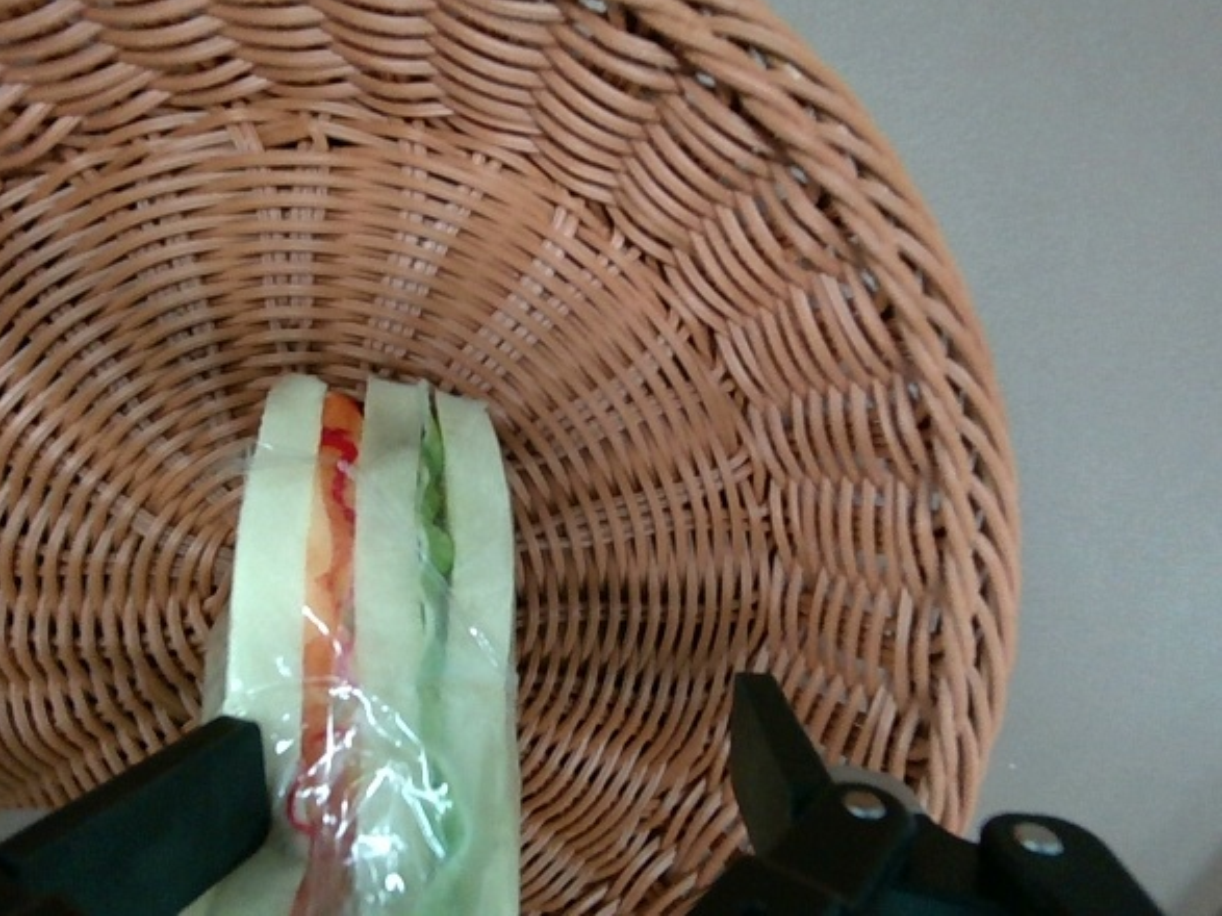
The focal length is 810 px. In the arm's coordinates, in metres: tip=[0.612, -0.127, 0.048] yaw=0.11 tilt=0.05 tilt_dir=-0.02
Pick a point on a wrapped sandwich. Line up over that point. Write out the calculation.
Wrapped sandwich: pixel (379, 625)
Going straight down, the gripper lands at: (501, 685)
Gap right in the image ≈ -0.020 m
Gap up in the image ≈ 0.022 m
Image right, in the arm's axes = (cos(yaw), sin(yaw)) = (cos(0.11), sin(0.11)) = (0.994, 0.110)
Image up, in the arm's axes = (-sin(yaw), cos(yaw)) = (-0.110, 0.994)
Move = gap right × image right + gap up × image up = -0.020 × (0.994, 0.110) + 0.022 × (-0.110, 0.994) = (-0.022, 0.020) m
Goal = tip + move = (0.612, -0.127) + (-0.022, 0.020) = (0.590, -0.107) m
Length of the move = √((-0.022)² + 0.020²) = 0.030 m
Already lined up (within 0.02 m)? 0.030 ≥ 0.02, so no
